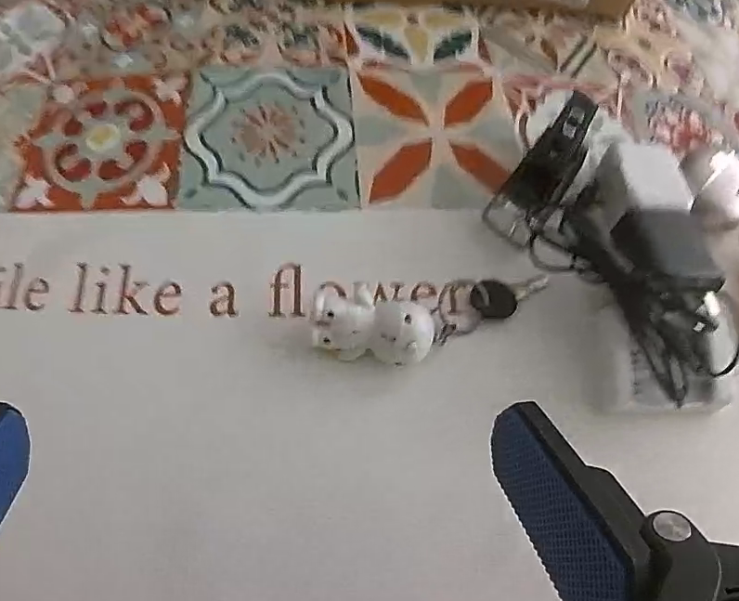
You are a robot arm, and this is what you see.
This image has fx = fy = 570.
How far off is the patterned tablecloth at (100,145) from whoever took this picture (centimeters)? 27.9 cm
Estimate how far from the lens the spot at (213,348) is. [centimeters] 24.2 cm
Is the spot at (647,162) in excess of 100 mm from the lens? yes
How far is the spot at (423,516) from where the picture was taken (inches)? 8.8 in
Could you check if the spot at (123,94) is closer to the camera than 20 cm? no
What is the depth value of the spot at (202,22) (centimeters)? 32.8 cm
